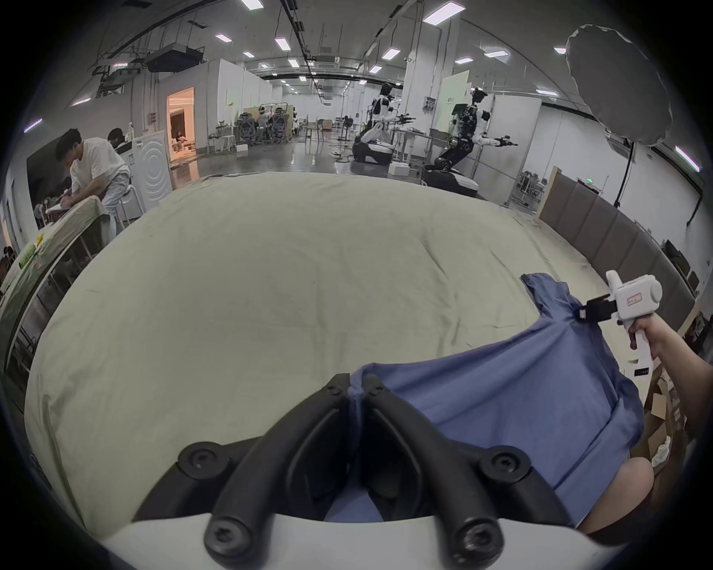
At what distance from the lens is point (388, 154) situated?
325.1 cm

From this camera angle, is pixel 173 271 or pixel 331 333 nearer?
pixel 331 333

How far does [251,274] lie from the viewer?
0.291 m

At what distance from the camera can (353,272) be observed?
32.2cm

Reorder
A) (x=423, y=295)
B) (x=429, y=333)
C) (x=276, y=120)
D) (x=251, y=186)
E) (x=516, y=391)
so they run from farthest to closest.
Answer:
(x=276, y=120)
(x=251, y=186)
(x=423, y=295)
(x=429, y=333)
(x=516, y=391)

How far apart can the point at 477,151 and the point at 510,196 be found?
113.5 centimetres

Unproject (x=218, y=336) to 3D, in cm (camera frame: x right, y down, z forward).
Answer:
(-16.1, 5.9, 20.7)

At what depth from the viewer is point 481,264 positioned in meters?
0.400

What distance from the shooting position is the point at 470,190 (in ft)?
7.086

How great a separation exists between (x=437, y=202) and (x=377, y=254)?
0.471 metres

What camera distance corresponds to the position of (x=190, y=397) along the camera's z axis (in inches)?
5.79

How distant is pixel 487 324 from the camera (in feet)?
0.889

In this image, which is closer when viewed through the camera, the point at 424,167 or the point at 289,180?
the point at 289,180

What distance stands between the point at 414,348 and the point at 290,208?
0.433m

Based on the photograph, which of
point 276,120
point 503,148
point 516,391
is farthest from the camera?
point 276,120

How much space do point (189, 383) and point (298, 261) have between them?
234 mm

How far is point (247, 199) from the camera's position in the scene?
1.707 ft

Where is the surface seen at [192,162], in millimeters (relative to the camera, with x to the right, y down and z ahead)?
(-4084, -3075, 3581)

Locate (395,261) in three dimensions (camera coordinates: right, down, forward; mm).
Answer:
(67, -42, 358)

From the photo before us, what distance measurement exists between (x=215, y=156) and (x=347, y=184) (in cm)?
568.4

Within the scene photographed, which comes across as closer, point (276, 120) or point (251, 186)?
point (251, 186)

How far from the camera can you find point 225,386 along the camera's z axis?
167 mm

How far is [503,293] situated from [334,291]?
30.9 centimetres
